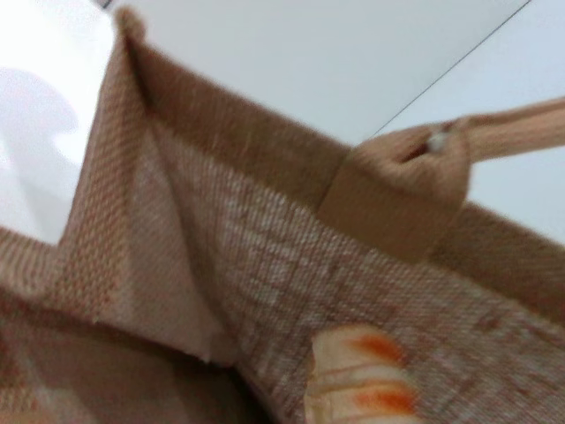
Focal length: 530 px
What's the distance to pixel (408,17) from the camera position?
[A] 115.9 cm
[B] 241.9 cm
[C] 26.6 cm
[D] 55.5 cm
Answer:
[D] 55.5 cm
distance pixel (265,72) and pixel (443,50)
[A] 9.1 cm
[B] 4.4 cm
[C] 19.0 cm
Answer:
[C] 19.0 cm
what is distance between pixel (342,37) and pixel (230,41)
[A] 11.6 cm
[B] 37.6 cm
[C] 6.4 cm
[D] 20.9 cm
Answer:
[A] 11.6 cm
What depth does the camera see pixel (265,72) at?
[A] 56.4 cm
[B] 215.8 cm
[C] 110.4 cm
[D] 422.1 cm
Answer:
[A] 56.4 cm
I want to know how far pixel (230,41) is from the camera.
[A] 55.0 cm
[B] 36.2 cm
Answer:
[A] 55.0 cm
Estimate the distance between the camera and pixel (244,45).
[A] 55.2 cm
[B] 16.6 cm
[C] 30.3 cm
Answer:
[A] 55.2 cm
I'd like to know the distance between pixel (246,22) and pixel (244,45). Give it in centimeters.
Answer:
2.2 cm
Pixel (443,50) is how far from the camera?
[A] 31.5 cm
[B] 103.5 cm
[C] 57.1 cm
[D] 187.8 cm
Answer:
[C] 57.1 cm
